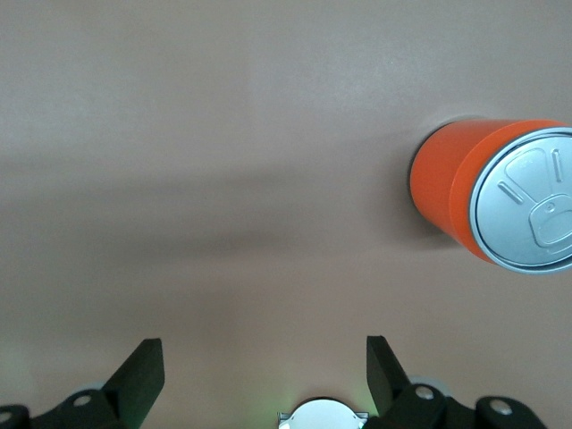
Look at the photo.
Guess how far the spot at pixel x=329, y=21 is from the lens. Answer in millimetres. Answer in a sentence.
The distance from the camera to the spot at pixel x=329, y=21 is 520 millimetres.
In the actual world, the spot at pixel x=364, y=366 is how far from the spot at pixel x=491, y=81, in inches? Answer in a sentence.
The spot at pixel x=364, y=366 and the spot at pixel x=491, y=81 are 21.6 inches apart.
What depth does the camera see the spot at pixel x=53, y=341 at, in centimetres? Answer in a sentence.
From where the picture was taken, the spot at pixel x=53, y=341 is about 69.3 centimetres away.
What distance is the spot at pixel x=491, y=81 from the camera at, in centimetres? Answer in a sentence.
The spot at pixel x=491, y=81 has a depth from the camera of 52.9 centimetres.
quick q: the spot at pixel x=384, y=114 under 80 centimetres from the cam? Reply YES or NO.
YES.
